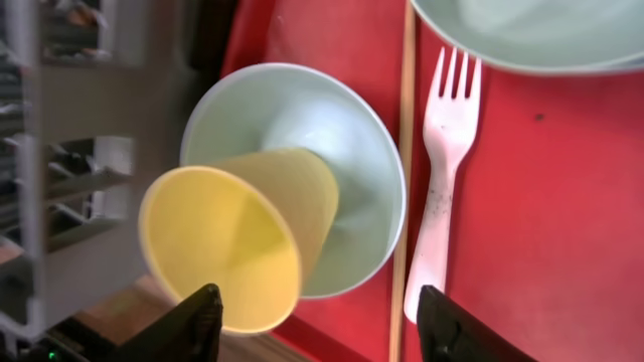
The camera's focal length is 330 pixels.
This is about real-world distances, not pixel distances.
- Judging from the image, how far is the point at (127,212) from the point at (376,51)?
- 17.4 centimeters
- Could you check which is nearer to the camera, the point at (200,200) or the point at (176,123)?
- The point at (200,200)
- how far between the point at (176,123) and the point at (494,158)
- 18.2 centimeters
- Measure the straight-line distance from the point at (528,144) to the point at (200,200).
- 15.8 centimeters
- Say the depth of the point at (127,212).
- 19.8 centimeters
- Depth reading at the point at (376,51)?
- 17.0 centimeters
